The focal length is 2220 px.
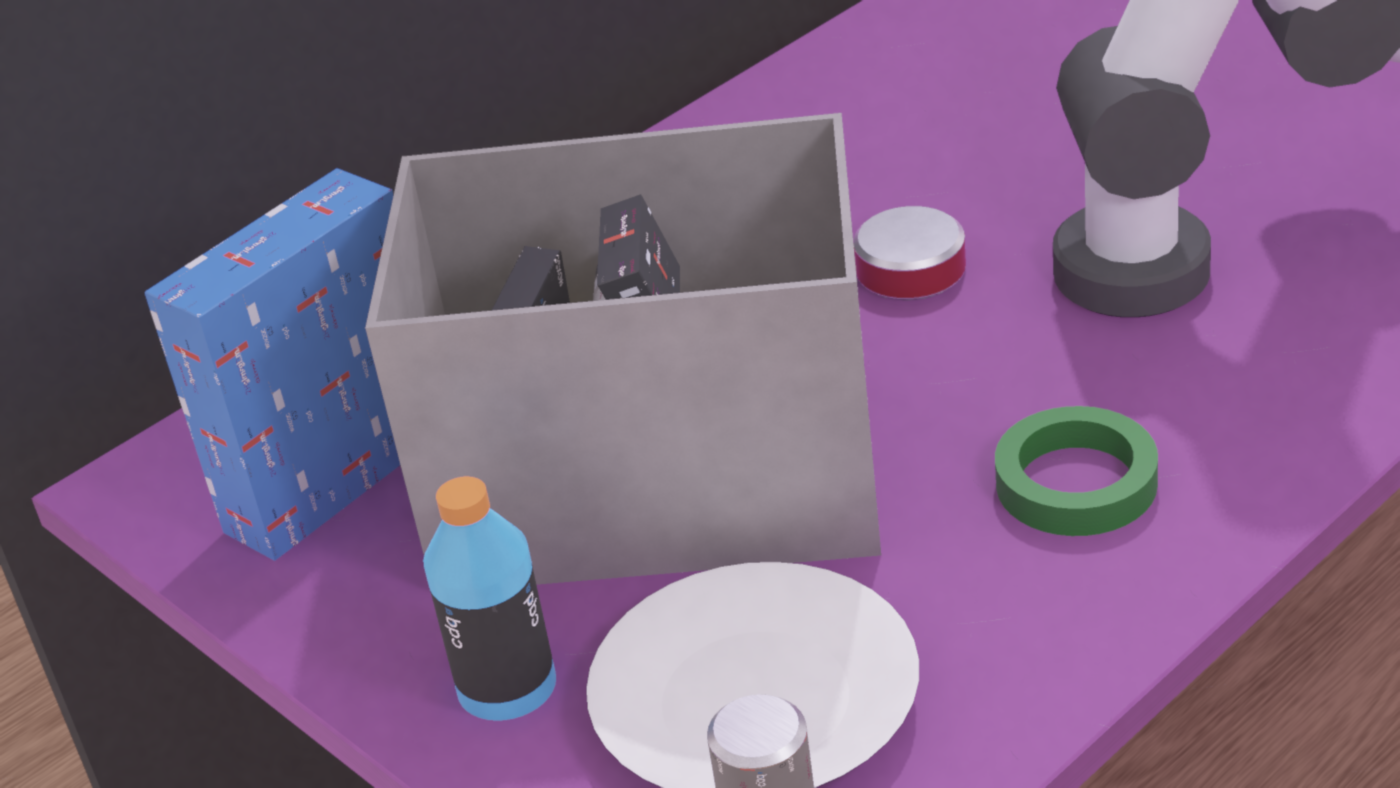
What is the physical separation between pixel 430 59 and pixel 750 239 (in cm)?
42.6

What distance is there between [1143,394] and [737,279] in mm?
298

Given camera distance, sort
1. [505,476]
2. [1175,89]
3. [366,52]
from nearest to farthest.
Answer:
[505,476] < [1175,89] < [366,52]

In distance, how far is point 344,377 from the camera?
1.53 m

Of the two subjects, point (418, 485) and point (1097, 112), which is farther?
point (1097, 112)

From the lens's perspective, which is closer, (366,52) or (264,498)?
(264,498)

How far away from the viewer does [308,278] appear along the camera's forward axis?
1.47 m

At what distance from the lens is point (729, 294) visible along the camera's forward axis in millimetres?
1340

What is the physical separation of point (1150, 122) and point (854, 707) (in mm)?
480

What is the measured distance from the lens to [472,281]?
5.154ft

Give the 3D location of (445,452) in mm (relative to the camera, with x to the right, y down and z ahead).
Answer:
(-162, 37, 1416)

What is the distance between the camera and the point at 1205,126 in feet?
5.09

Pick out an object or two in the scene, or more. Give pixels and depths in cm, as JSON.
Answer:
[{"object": "bottle", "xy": [487, 606], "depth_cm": 132.9}, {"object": "can", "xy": [909, 253], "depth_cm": 167.9}]

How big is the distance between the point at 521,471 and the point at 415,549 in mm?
143

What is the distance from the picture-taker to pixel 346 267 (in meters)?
1.50

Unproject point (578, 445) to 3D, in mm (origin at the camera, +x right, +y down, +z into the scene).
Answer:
(-77, 33, 1412)

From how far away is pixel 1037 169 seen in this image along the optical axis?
1816 mm

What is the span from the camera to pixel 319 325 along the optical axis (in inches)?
58.83
